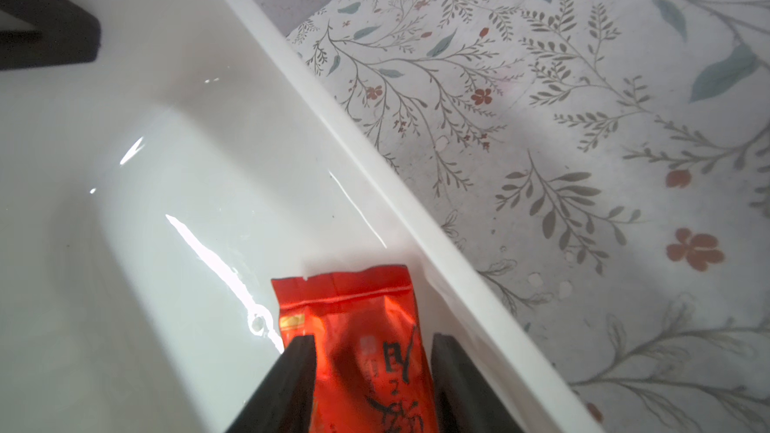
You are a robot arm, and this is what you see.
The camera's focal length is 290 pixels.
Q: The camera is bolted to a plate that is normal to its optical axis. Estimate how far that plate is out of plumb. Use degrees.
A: 57 degrees
